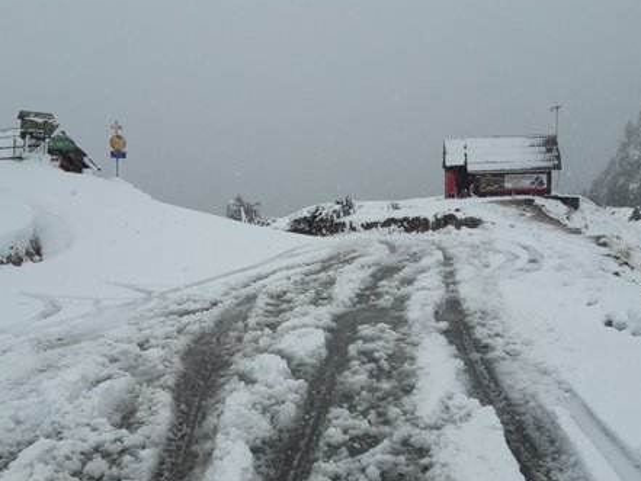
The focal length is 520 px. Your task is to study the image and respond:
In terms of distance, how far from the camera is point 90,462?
263 centimetres

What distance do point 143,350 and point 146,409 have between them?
4.03 ft

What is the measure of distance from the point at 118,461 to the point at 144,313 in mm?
3193

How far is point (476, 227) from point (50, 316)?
14.2 m

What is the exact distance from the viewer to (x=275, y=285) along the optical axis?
7.05m

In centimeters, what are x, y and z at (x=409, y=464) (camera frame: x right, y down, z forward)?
(46, 116, 261)

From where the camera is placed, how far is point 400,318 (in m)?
5.30

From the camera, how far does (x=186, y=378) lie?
152 inches

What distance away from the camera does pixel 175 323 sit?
17.5 feet

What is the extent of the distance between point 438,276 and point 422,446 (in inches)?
187

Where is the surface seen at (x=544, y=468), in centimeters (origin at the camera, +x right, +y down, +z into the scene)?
(114, 116, 254)

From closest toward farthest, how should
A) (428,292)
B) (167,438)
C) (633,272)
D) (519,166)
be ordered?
(167,438) → (428,292) → (633,272) → (519,166)

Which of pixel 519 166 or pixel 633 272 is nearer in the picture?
pixel 633 272

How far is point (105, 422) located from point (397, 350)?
231 centimetres

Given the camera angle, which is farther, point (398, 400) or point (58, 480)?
point (398, 400)

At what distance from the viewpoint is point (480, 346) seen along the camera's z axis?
14.4ft

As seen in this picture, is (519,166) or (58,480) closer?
(58,480)

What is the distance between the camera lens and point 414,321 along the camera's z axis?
16.8 feet

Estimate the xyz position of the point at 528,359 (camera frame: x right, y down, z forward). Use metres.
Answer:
(1.64, 0.94, 4.01)

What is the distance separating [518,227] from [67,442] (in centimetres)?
1553

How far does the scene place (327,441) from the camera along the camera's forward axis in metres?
2.86

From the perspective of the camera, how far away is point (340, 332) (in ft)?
16.0

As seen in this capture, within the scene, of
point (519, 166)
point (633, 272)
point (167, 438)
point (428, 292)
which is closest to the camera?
point (167, 438)
